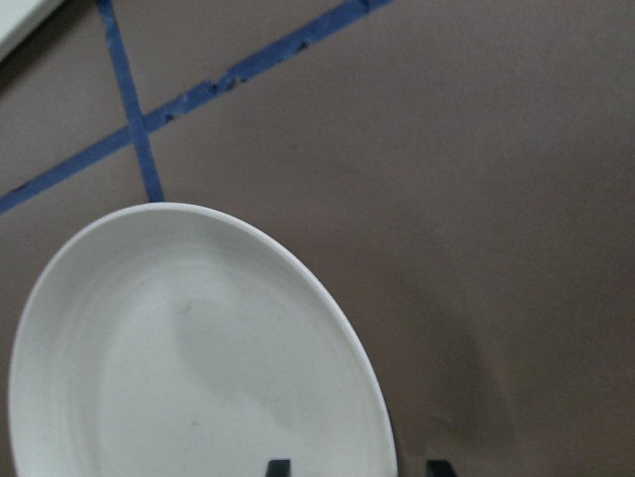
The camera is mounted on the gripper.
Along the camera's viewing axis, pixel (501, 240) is 0.167 meters out.
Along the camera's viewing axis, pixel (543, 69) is 0.161 meters out.
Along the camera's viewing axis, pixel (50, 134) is 0.259 meters out.
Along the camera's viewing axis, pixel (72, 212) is 0.253 meters out.
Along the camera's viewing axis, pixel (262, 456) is 0.203 meters out.
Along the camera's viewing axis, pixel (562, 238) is 0.159 meters out.
